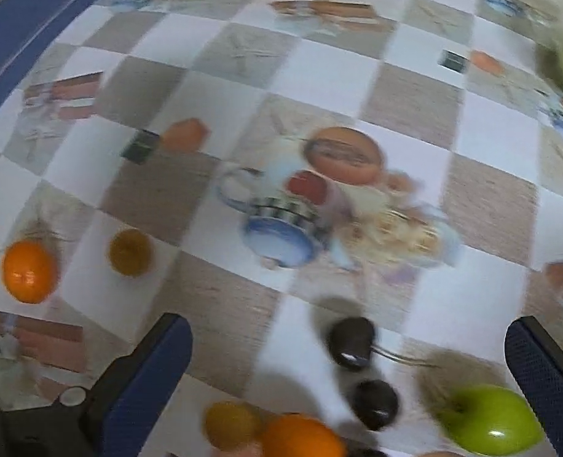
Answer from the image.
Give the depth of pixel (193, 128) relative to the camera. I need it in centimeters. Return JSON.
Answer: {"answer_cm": 24.5}
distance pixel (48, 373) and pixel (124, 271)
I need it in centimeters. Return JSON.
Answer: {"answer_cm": 8.7}
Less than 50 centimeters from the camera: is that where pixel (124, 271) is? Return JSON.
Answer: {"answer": true}
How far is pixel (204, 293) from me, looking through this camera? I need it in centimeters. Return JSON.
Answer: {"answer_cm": 20.3}
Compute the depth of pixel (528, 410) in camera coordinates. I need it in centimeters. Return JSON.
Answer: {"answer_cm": 14.0}
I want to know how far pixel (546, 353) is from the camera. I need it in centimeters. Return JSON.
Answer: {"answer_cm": 7.5}
